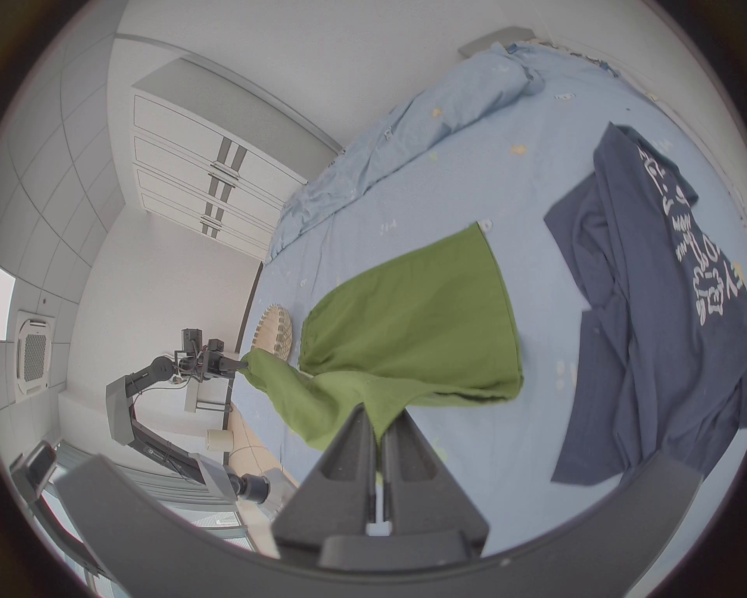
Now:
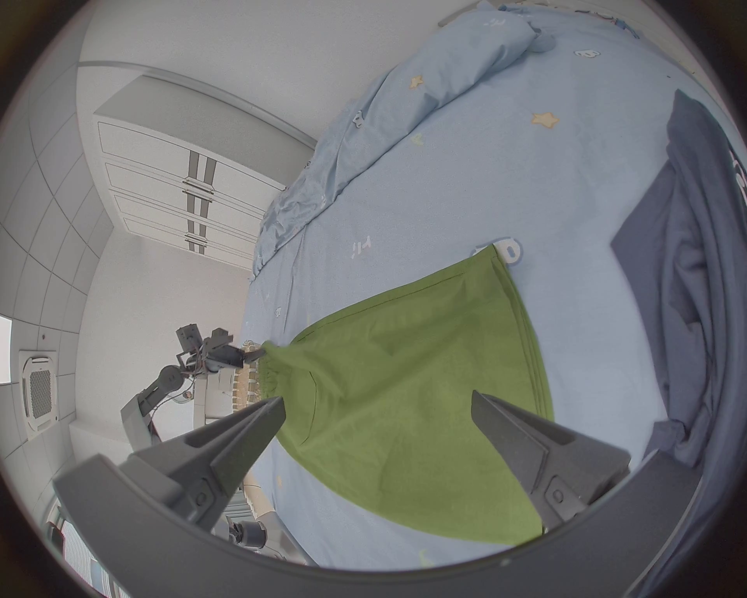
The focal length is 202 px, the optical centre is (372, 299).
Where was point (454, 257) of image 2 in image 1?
[453, 230]
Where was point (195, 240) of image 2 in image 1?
[210, 223]
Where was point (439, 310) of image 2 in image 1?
[443, 260]
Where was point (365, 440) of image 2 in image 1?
[390, 346]
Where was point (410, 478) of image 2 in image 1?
[424, 363]
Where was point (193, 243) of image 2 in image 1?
[207, 226]
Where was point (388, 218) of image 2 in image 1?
[409, 208]
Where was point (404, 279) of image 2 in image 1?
[420, 245]
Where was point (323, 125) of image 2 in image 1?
[345, 129]
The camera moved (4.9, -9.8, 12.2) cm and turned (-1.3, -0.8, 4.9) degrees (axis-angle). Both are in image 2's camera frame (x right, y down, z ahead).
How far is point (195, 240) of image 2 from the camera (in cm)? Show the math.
Match in image 1: (210, 223)
Lens distortion: too large to triangulate
Estimated depth ~ 161.2 cm
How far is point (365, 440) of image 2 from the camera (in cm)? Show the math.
Match in image 1: (390, 346)
Lens distortion: too large to triangulate
Estimated depth ~ 20.5 cm
